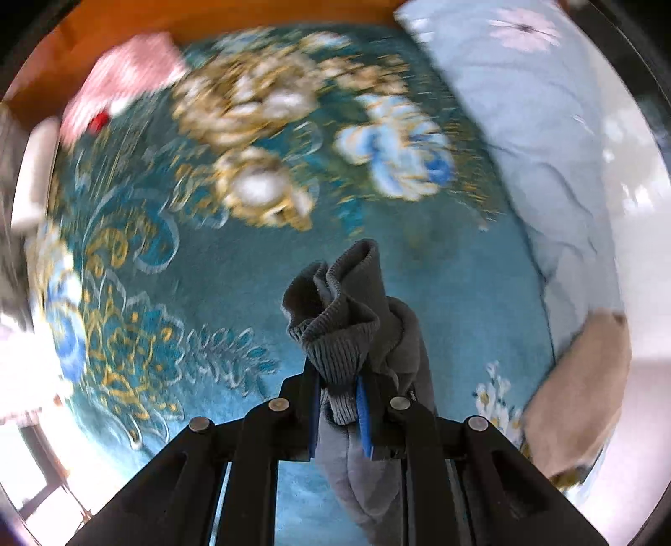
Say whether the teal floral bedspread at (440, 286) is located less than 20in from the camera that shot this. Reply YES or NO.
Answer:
YES
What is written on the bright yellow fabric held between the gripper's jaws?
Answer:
The fabric held between the jaws is grey, not bright yellow, and no writing is visible on it.
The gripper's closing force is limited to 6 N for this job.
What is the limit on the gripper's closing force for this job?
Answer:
The closing force is limited to 6 N.
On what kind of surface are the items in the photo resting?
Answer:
They are resting on a surface covered with a floral-patterned fabric.
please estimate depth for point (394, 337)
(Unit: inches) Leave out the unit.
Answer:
5.1
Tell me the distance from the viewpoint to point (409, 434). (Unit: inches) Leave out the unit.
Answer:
2.3
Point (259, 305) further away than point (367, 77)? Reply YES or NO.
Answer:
NO
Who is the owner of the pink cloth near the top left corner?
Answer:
The photo cannot show that.
